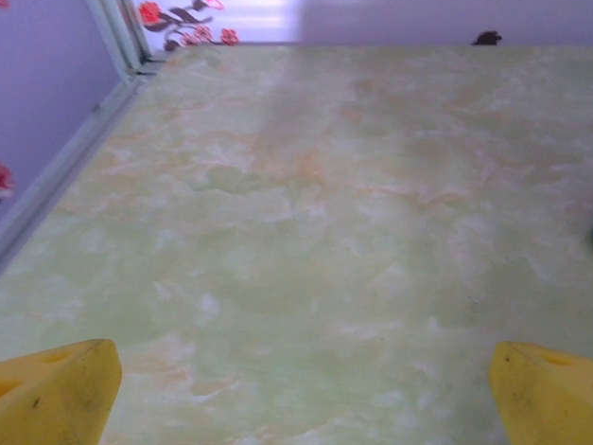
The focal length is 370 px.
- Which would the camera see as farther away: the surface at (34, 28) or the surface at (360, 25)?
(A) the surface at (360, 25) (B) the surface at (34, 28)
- A
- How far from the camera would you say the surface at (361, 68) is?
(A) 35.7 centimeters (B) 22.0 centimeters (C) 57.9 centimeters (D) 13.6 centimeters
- A
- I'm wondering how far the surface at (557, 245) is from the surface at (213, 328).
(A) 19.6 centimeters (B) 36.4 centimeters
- A
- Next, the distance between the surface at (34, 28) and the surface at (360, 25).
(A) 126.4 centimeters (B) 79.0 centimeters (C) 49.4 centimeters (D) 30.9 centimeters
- D
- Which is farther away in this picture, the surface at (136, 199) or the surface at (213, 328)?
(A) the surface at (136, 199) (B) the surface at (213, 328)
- A
